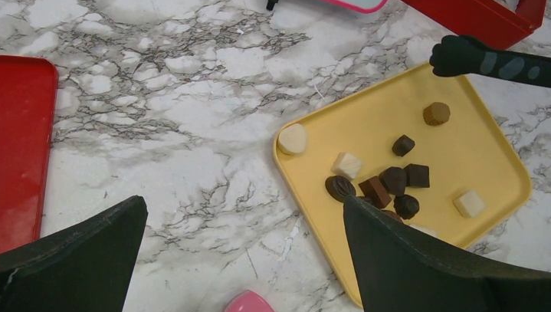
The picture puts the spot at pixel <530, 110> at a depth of 50.5 cm.
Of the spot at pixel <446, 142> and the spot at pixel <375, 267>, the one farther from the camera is the spot at pixel <446, 142>.
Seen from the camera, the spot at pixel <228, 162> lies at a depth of 35.3 cm.
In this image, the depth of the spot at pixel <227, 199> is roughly 34.1 cm.
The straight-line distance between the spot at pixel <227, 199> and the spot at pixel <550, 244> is 42.7 cm.
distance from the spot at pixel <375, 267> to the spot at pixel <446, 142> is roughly 38.2 cm
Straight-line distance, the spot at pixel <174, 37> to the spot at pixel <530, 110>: 51.3 cm.
